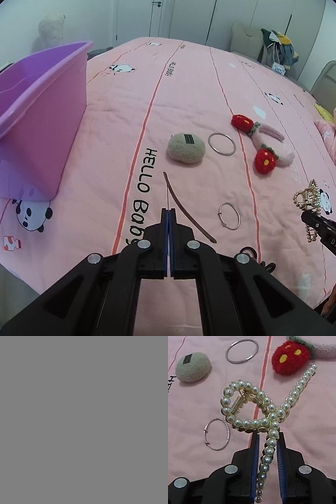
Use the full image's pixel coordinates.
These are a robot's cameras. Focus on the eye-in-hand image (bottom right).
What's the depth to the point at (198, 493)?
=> Roughly 74 millimeters.
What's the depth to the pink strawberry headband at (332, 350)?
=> Roughly 230 millimeters.
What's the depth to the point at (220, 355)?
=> Roughly 327 millimeters.
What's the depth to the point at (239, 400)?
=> Roughly 122 millimeters.
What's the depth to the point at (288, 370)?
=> Roughly 239 millimeters.
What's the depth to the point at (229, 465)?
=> Roughly 85 millimeters.
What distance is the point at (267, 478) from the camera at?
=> Around 199 millimeters.
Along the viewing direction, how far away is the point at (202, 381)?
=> Looks like 304 millimeters.
